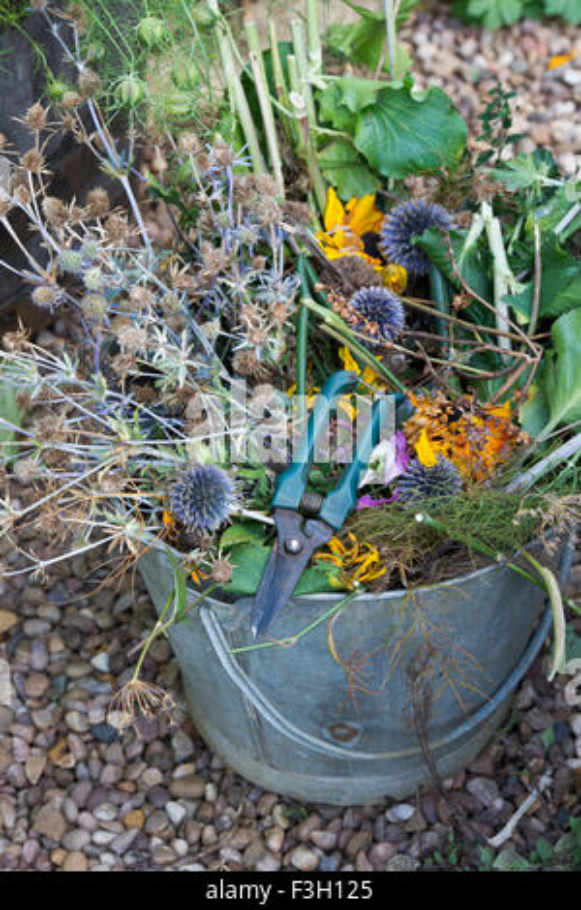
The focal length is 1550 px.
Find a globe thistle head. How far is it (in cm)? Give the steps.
Location: (409, 229)
Edge pixels: (394, 260), (430, 202)
Apparent span = √((430 - 394)² + (260 - 202)²) = 68 px
Physical span ≈ 4.9 cm
Depth = focal length × physical span / apparent span = 1550 × 4.9 / 68 = 111.7 cm
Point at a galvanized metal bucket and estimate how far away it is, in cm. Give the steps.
Location: (357, 682)
Edge pixels: (186, 697), (535, 655)
Apparent span = √((535 - 186)² + (697 - 655)²) = 352 px
Physical span ≈ 24.7 cm
Depth = focal length × physical span / apparent span = 1550 × 24.7 / 352 = 108.8 cm
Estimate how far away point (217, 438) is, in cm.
100.2
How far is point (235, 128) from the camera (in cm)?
112.6
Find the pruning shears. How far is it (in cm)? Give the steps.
Location: (308, 506)
Edge pixels: (256, 636), (359, 380)
Apparent span = √((359 - 256)² + (636 - 380)²) = 276 px
Physical span ≈ 17.5 cm
Depth = focal length × physical span / apparent span = 1550 × 17.5 / 276 = 98.3 cm
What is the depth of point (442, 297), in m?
1.096
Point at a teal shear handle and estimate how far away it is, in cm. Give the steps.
Location: (306, 454)
Edge pixels: (318, 517), (357, 376)
Apparent span = √((357 - 318)² + (517 - 376)²) = 146 px
Physical span ≈ 9.4 cm
Depth = focal length × physical span / apparent span = 1550 × 9.4 / 146 = 99.8 cm
